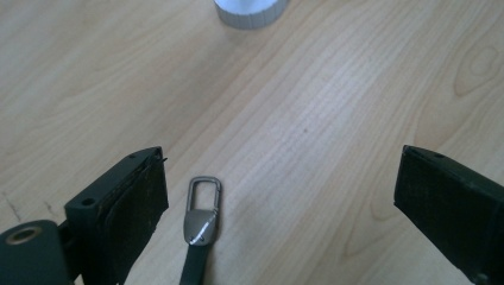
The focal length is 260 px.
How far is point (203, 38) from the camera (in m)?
0.208
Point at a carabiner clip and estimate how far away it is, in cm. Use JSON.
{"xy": [202, 219], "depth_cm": 16.0}
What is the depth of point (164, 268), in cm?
16.1
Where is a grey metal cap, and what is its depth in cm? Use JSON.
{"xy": [245, 14], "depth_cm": 19.2}
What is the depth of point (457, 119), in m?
0.164
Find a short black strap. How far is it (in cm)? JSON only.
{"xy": [193, 273], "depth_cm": 14.9}
